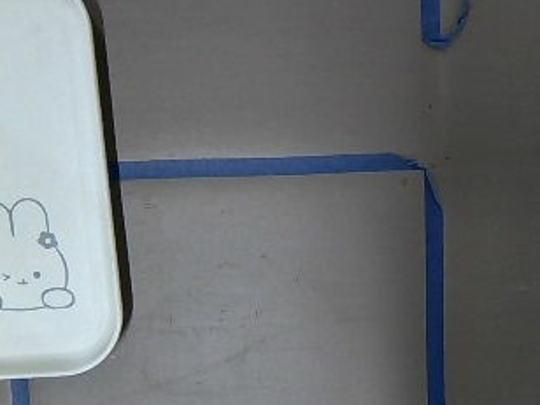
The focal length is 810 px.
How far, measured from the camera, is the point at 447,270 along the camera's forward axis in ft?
1.48

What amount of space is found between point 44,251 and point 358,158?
0.18 meters

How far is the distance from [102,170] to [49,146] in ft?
0.10

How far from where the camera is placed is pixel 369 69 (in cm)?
44.2

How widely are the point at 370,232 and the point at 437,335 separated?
0.07 meters

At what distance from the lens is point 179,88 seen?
0.45 metres

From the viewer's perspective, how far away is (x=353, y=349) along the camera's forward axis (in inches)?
18.16

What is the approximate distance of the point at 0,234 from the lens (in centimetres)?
47.3

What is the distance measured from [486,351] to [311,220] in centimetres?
12.6

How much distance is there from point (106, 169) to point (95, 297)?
7.3 centimetres

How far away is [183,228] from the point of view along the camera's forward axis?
0.46 metres

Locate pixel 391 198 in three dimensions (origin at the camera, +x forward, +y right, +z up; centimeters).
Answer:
(44.9, 6.8, 0.2)

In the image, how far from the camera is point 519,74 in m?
0.43

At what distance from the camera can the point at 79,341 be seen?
1.564ft

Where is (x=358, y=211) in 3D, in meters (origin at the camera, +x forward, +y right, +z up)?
(0.452, 0.049, -0.005)

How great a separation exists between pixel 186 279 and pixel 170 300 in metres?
0.01

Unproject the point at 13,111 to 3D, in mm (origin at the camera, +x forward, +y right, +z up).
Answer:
(464, -138, 49)

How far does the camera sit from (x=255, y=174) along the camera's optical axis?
45.5 centimetres
